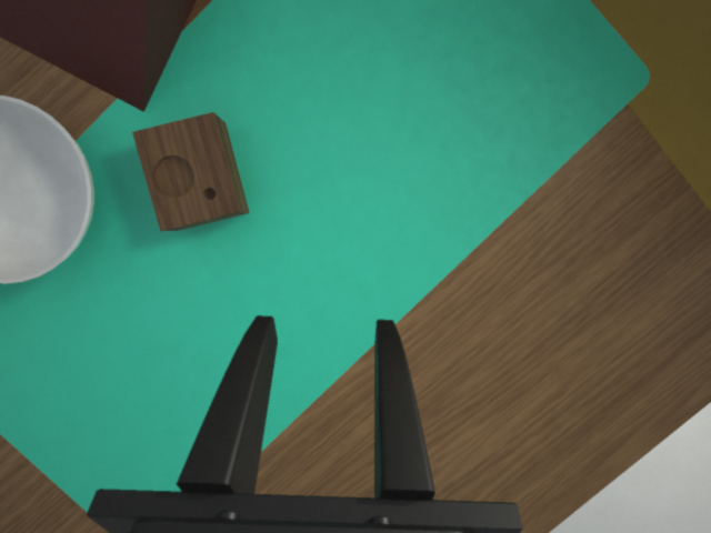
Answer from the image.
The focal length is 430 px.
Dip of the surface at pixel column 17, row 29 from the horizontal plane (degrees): 41
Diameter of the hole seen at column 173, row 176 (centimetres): 3.3
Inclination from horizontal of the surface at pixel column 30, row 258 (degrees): 45
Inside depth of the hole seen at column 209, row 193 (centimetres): 0.6
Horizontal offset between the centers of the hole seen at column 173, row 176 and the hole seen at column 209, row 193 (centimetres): 3.1
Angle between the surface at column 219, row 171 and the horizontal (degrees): 0
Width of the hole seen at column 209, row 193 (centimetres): 1.0
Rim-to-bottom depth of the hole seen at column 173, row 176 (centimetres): 0.6
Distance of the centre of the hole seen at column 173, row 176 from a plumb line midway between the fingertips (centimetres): 14.8
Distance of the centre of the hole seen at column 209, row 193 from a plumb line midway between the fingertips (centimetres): 11.8
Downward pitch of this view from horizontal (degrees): 85
